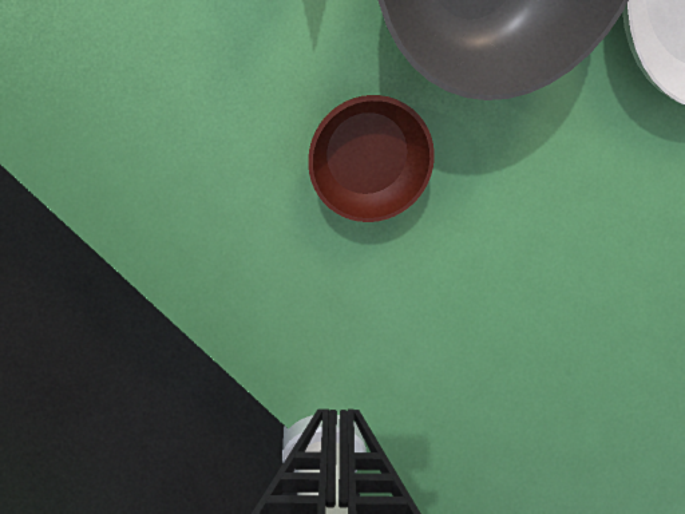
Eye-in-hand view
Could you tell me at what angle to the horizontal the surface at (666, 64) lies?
23 deg.
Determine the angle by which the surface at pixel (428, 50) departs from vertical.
38 deg.
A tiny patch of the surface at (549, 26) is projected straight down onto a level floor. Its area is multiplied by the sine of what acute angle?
38 deg.
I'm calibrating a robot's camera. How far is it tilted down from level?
62 deg.
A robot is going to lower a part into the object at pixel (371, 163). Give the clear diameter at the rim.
8.2 cm.
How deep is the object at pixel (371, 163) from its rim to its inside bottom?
2.4 cm.
